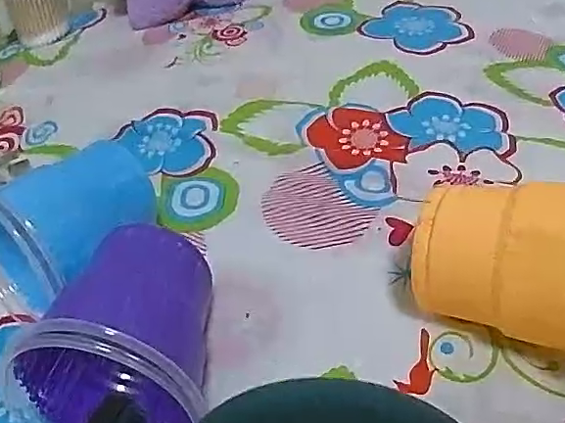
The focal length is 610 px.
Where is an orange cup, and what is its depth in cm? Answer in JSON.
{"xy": [519, 266], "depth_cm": 20.7}
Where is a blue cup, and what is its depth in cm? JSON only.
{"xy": [69, 217], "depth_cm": 23.5}
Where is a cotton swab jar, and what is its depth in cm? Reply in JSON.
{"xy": [34, 2], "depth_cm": 46.4}
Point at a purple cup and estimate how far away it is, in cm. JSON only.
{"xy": [122, 340], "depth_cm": 17.0}
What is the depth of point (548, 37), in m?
0.433
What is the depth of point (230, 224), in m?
0.304
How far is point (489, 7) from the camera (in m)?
0.478
